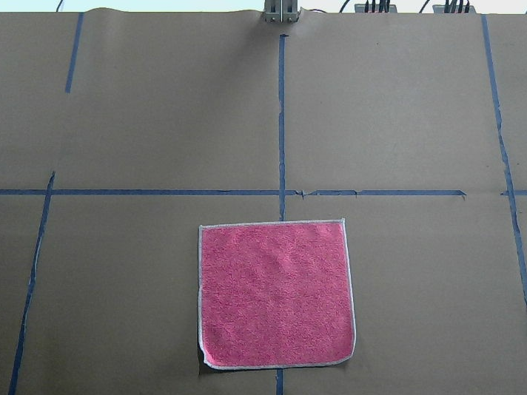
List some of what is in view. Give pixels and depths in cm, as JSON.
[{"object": "aluminium frame post", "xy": [280, 5], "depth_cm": 99.2}]
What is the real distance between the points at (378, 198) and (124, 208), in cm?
43.6
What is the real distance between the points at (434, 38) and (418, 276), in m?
0.497
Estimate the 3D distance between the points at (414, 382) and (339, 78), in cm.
57.3
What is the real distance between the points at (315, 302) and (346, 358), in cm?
10.0
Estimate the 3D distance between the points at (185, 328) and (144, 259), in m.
0.137
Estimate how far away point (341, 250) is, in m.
0.856
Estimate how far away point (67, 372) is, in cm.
78.7
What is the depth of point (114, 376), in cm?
78.7
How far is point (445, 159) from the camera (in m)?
0.927
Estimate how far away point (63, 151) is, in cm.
92.4
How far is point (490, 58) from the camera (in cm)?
100.2
